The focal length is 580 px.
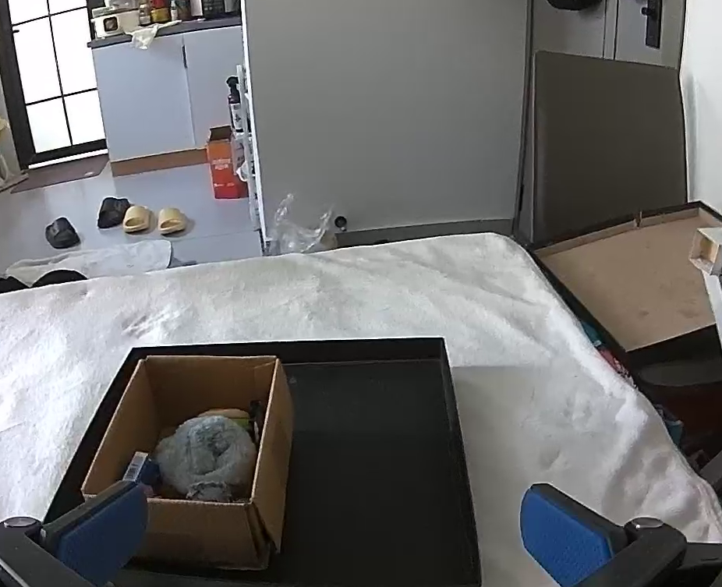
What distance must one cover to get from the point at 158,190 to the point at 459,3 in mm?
1529

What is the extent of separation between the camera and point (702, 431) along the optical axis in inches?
28.54

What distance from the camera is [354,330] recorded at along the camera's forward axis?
764mm

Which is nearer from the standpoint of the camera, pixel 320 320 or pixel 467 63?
pixel 320 320

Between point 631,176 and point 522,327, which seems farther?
point 631,176

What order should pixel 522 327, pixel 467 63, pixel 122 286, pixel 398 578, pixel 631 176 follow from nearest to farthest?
1. pixel 398 578
2. pixel 522 327
3. pixel 122 286
4. pixel 631 176
5. pixel 467 63

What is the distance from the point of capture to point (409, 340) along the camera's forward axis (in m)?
0.670

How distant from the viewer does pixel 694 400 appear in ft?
2.255

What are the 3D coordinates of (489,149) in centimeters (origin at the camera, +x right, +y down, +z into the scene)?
(41.9, -47.5, 183.1)

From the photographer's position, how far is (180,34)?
241.8 cm

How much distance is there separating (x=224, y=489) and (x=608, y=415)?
402 mm

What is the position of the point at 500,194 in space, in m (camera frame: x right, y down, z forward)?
(0.476, -0.342, 1.926)

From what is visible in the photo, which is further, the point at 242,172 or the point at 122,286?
the point at 242,172

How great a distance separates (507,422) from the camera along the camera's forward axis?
0.586 meters

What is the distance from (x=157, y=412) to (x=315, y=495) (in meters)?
0.190

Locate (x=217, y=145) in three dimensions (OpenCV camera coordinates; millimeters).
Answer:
(-566, -599, 2221)

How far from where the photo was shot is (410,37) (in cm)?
161.0

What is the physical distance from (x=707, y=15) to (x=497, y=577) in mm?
1060

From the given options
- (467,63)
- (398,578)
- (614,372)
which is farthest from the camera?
(467,63)

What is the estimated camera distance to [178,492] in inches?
18.22

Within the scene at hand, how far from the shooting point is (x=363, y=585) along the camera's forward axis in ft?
1.370

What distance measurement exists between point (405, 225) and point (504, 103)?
520 mm

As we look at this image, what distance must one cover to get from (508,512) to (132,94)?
8.661ft
